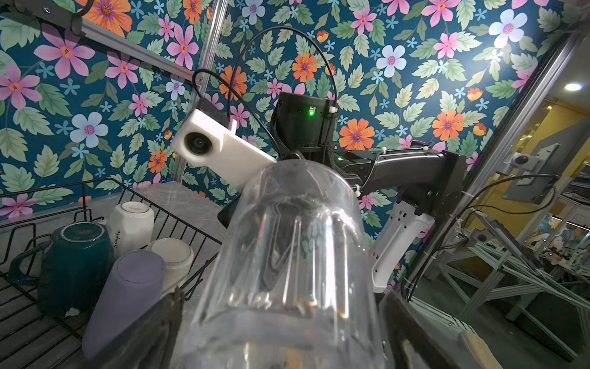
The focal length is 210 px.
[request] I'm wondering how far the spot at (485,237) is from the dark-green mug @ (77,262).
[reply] About 114.9 cm.
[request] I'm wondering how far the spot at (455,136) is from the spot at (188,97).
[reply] About 95.5 cm.
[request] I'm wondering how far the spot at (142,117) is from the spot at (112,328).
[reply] About 59.0 cm.
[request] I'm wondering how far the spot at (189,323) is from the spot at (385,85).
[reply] About 81.4 cm.
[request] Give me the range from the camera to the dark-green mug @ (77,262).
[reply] It's 28.6 cm away.
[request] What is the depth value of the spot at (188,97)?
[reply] 80.6 cm.
